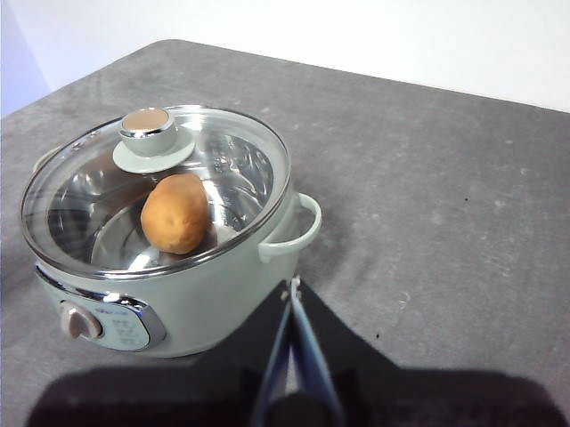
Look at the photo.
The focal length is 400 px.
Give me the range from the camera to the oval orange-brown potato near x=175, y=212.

That's 386 millimetres.

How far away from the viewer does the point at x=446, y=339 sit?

Estimated at 385 millimetres.

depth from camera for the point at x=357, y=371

Somewhere near 61 millimetres.

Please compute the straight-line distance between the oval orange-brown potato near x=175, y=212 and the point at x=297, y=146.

I'd say 296 millimetres.

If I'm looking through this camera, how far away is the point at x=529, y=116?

About 659 millimetres.

